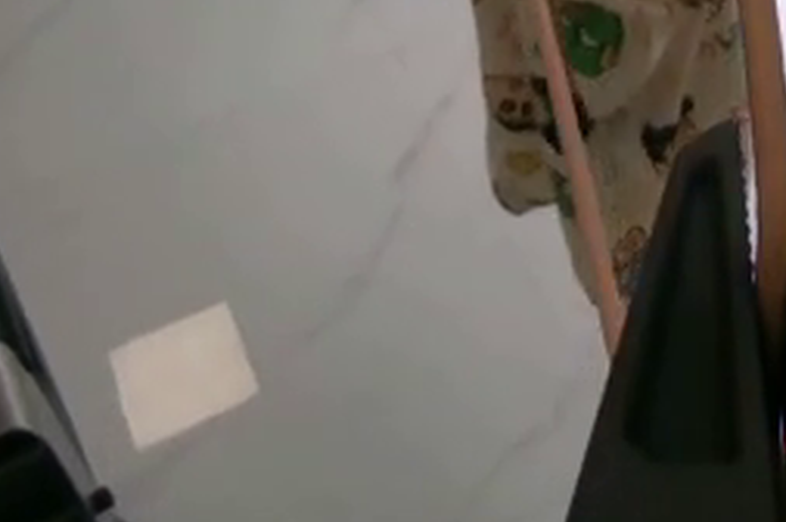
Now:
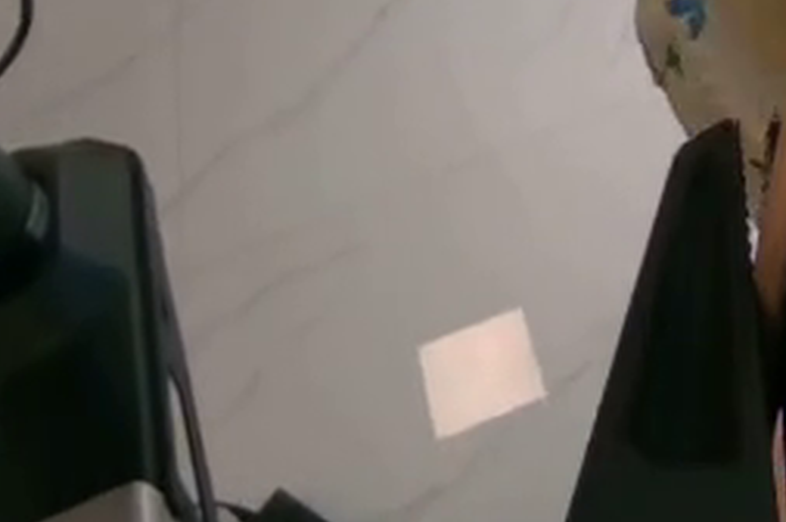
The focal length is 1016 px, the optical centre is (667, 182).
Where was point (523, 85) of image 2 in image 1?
[246, 50]
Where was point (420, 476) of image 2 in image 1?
[159, 437]
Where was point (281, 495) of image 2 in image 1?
hidden
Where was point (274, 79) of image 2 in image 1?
out of view
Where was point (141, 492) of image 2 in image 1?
out of view
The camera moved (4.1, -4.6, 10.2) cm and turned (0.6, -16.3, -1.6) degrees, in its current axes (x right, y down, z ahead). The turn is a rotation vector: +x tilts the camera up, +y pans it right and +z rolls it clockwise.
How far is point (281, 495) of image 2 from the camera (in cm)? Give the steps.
Match in image 1: hidden, so can't triangulate
Depth ~ 117.3 cm
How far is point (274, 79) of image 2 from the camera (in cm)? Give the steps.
Match in image 1: out of view, so can't triangulate
Depth ~ 169.6 cm
